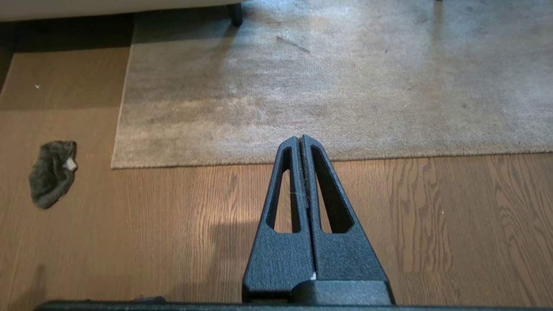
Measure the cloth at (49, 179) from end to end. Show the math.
Physical size ~ 19.0 cm
Endpoints: (39, 207), (65, 140)
Apparent size = sqrt((65 - 39)**2 + (207 - 140)**2) = 72 px
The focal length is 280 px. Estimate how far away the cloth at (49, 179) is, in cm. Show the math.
Depth = focal length * physical size / apparent size = 280 * 19.0 / 72 = 73.9 cm
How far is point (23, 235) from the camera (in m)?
0.725
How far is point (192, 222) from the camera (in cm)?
70.2
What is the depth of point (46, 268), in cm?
69.6
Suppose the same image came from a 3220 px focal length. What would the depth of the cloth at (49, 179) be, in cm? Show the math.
Depth = focal length * physical size / apparent size = 3220 * 19.0 / 72 = 849.7 cm
